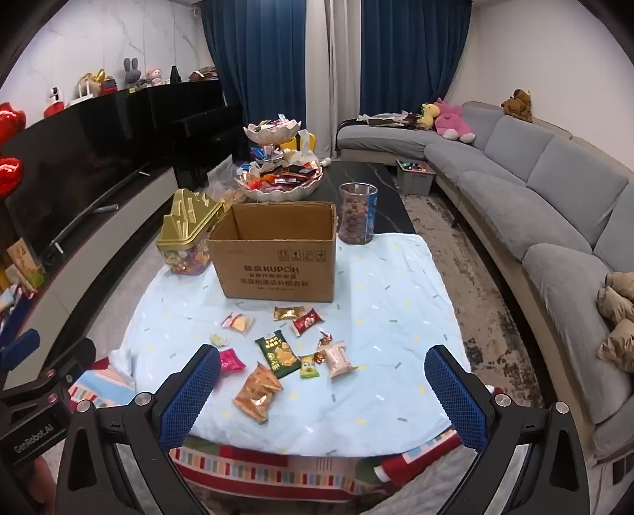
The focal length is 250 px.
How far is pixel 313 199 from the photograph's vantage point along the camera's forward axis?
0.89 m

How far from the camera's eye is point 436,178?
5.582 ft

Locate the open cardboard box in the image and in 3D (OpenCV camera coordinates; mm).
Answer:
(277, 253), at (-68, -8, 426)

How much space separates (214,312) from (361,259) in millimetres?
364

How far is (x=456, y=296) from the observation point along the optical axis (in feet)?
3.30

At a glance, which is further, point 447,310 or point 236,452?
point 447,310

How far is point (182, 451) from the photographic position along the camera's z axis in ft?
0.98

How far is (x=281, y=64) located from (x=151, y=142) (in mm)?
1565

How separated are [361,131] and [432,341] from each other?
1983 mm

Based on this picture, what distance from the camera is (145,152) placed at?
61.51 inches

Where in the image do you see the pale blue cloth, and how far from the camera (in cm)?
[392,317], 45.9 cm

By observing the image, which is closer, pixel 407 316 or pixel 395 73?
pixel 407 316

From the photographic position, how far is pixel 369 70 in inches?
83.43

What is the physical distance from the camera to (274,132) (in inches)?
28.16

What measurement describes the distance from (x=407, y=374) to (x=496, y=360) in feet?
2.29

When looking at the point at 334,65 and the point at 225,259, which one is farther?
the point at 334,65

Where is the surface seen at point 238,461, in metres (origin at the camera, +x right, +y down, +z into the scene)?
(-0.154, 0.383, 0.338)

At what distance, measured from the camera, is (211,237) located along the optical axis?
445 mm

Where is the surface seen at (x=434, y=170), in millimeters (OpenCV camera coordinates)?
(908, -692, 1714)
